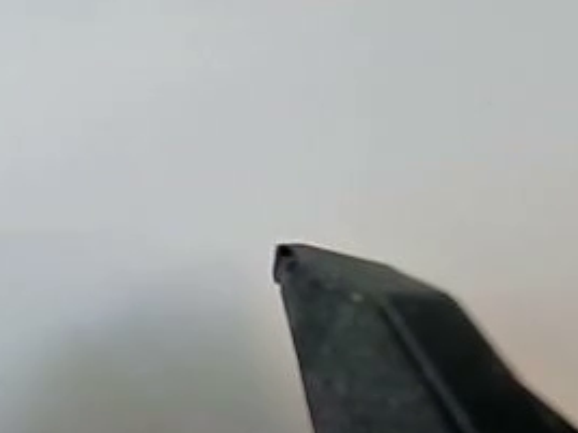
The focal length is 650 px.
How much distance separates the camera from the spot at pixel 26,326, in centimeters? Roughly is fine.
11cm.
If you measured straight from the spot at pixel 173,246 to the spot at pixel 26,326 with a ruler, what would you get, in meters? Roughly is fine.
0.03m.
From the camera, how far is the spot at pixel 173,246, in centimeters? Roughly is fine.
13cm.
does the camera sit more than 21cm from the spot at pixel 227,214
Nope.
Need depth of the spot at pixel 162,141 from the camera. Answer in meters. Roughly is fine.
0.15m.
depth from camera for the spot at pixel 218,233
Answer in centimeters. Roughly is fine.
13cm.
